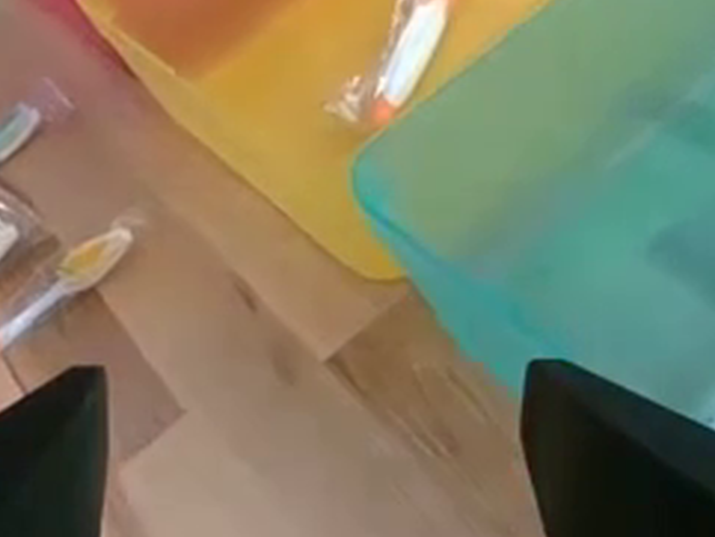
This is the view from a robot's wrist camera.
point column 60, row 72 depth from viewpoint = 18 inches
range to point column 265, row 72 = 16 inches
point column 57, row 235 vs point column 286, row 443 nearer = point column 286, row 443
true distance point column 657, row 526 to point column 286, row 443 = 9 inches
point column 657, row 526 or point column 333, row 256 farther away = point column 333, row 256
